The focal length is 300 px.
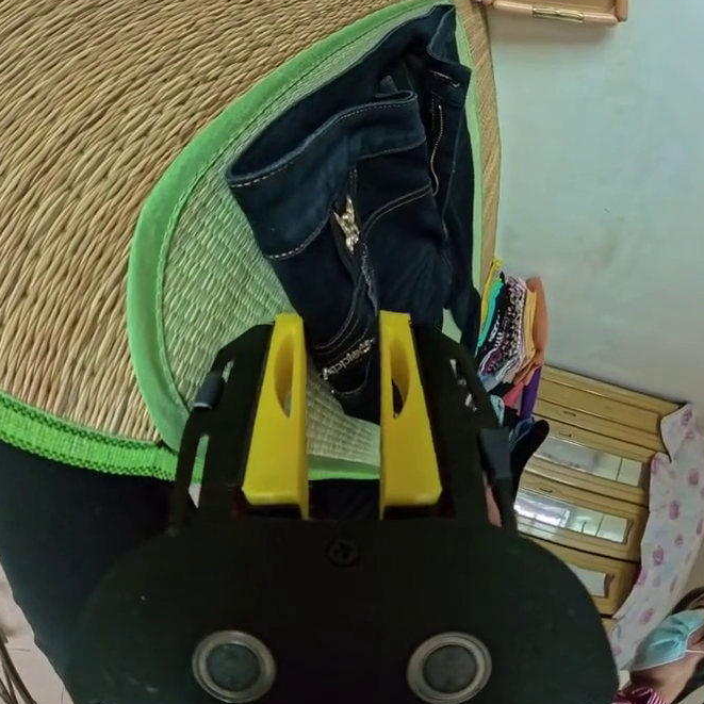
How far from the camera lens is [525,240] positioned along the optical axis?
1139 millimetres

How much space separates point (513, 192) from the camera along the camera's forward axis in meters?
0.953

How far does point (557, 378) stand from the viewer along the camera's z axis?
194.9 centimetres

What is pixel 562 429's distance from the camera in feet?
6.049

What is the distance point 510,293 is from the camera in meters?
1.299

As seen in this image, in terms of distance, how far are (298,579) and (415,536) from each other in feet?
0.077

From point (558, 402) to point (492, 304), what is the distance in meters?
1.189

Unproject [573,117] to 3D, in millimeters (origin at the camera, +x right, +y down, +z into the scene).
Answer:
(679, -682, 572)

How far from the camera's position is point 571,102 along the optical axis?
21.01 inches

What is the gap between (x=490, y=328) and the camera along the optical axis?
129.6cm

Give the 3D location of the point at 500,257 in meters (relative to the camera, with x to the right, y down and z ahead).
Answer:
(0.728, -0.452, 1.318)

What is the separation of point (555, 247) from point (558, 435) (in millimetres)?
1484

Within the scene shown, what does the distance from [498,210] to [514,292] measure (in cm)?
40.8

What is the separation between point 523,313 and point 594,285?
0.421 meters

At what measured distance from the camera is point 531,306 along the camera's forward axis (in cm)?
122.7

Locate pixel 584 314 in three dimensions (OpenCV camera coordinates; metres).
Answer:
(1.285, -0.180, 1.360)

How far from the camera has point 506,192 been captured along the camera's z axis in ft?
3.182

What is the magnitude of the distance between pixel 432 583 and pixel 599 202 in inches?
50.47
